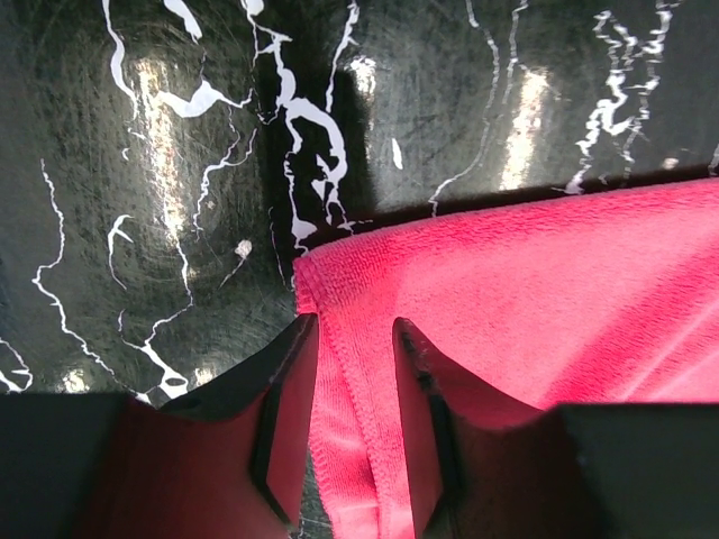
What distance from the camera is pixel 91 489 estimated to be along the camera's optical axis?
0.112 feet

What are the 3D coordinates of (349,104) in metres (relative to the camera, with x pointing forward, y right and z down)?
(0.130, -0.003, -0.050)

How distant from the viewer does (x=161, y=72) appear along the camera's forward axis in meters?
0.118

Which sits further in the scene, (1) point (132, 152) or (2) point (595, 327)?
(2) point (595, 327)

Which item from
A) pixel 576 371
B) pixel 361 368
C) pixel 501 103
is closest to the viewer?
pixel 501 103

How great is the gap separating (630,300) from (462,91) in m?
0.113

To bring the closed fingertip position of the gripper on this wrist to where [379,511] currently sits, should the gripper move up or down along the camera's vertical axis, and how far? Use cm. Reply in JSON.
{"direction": "down", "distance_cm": 10.0}

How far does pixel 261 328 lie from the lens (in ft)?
0.541

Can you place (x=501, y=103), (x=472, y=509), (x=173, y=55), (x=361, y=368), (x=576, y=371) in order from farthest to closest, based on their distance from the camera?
(x=576, y=371) → (x=361, y=368) → (x=501, y=103) → (x=173, y=55) → (x=472, y=509)

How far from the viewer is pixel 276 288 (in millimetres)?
157

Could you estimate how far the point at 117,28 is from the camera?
11.1 centimetres

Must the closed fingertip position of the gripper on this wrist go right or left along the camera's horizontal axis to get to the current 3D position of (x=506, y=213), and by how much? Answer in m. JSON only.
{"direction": "right", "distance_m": 0.052}

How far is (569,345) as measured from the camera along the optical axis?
0.609 feet

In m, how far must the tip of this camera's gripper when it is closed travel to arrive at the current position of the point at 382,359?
0.029

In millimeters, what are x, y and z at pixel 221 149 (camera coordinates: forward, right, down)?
(130, -42, -37)

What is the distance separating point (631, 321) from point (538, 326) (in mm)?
42

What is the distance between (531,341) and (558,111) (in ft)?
0.298

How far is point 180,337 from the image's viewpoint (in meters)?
0.161

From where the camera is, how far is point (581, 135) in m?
0.146

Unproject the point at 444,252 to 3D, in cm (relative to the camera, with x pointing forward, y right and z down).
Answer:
(14.9, 2.8, -0.7)

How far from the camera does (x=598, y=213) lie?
0.153 meters

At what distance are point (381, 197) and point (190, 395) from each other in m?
0.090

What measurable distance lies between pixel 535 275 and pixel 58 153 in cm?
16.0

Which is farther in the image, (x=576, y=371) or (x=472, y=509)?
(x=576, y=371)

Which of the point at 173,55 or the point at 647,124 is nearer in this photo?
the point at 173,55

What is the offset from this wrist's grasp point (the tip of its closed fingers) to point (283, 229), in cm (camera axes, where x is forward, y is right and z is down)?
(-0.3, -2.4, -3.4)

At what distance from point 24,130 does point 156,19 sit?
0.159 feet
